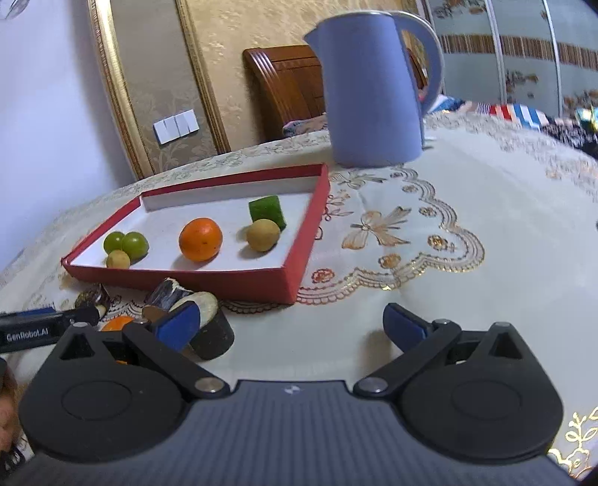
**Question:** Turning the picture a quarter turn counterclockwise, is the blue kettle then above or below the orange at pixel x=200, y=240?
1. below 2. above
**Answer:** 2

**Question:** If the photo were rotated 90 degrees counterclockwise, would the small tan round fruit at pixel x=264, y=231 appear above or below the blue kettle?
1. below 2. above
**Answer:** 1

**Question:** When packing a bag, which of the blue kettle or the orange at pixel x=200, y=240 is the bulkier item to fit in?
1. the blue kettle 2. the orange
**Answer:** 1

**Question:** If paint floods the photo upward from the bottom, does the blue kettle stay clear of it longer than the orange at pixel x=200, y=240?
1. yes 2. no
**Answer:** 1

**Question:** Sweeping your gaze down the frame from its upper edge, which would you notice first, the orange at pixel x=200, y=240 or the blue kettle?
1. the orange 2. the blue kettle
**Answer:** 2

